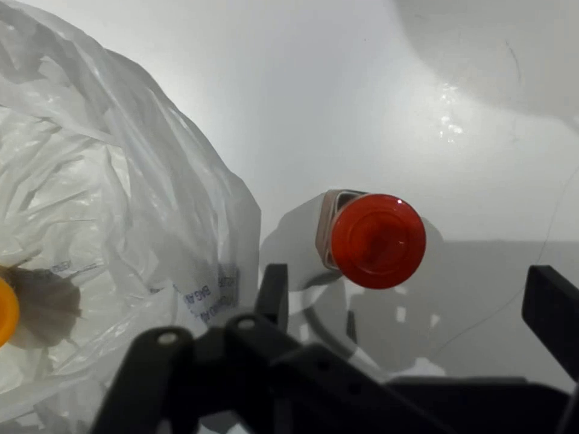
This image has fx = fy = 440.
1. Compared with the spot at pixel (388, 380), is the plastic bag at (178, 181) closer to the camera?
Yes
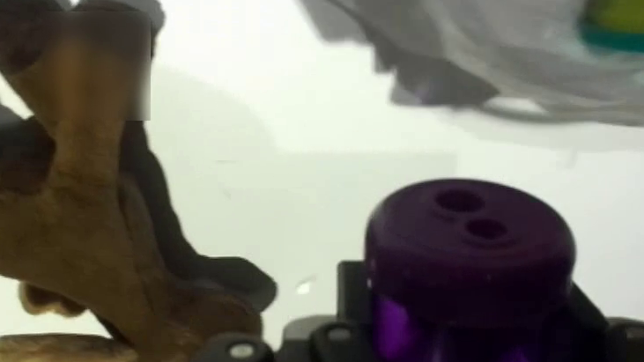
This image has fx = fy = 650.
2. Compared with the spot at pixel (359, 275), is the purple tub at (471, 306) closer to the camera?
Yes
